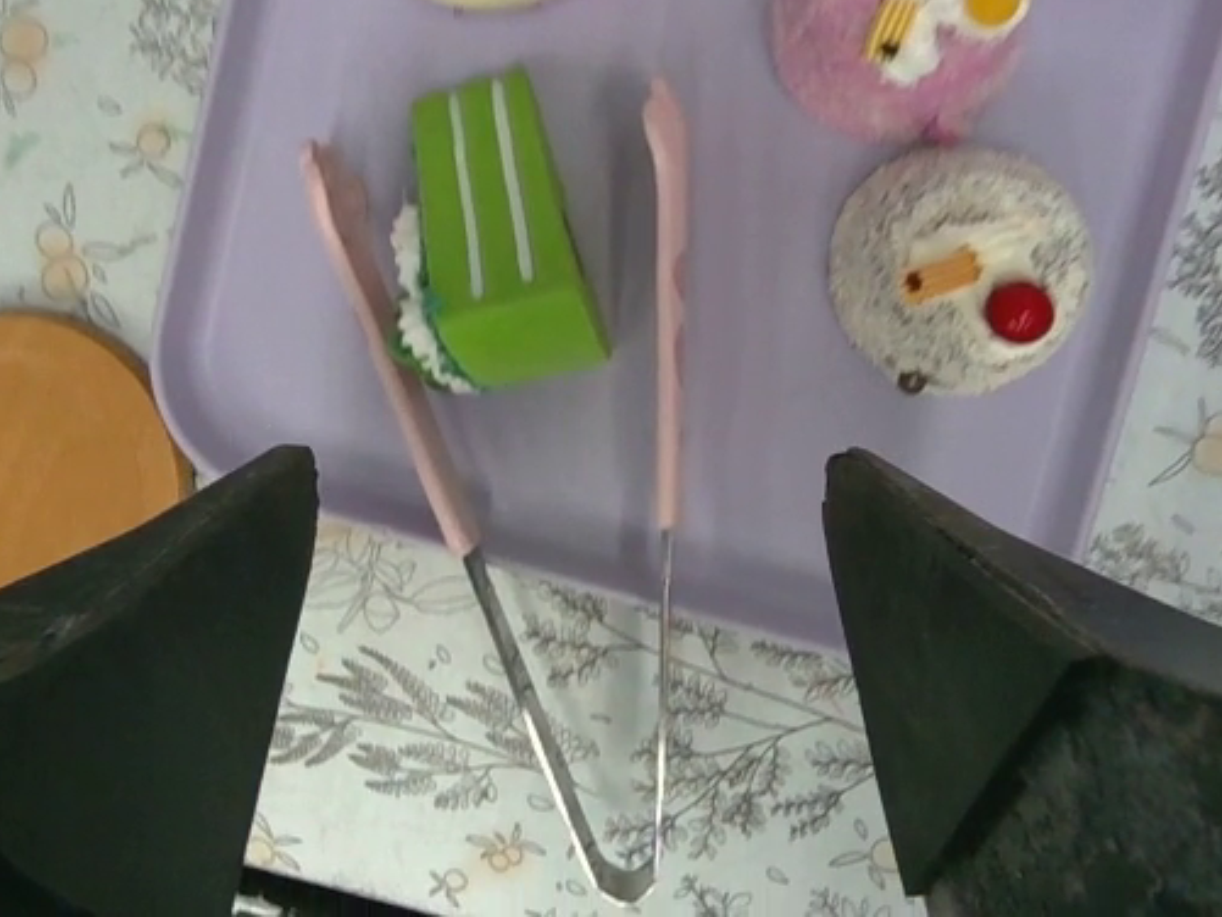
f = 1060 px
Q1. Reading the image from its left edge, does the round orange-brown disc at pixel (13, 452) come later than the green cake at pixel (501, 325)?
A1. no

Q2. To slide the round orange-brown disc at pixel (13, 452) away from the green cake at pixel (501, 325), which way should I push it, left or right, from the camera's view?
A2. left

